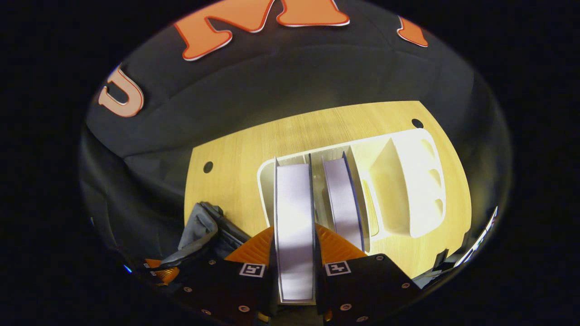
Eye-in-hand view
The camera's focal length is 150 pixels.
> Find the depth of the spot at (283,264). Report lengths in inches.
4.0 inches, roughly.
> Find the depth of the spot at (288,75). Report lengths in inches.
12.0 inches, roughly.
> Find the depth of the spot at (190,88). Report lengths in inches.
10.2 inches, roughly.
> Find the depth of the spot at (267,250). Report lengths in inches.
3.6 inches, roughly.
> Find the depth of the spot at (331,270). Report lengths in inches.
2.3 inches, roughly.
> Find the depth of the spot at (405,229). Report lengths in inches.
7.0 inches, roughly.
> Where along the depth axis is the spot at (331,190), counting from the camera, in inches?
It's 6.2 inches away.
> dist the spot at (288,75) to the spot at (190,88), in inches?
Just about 10.4 inches.
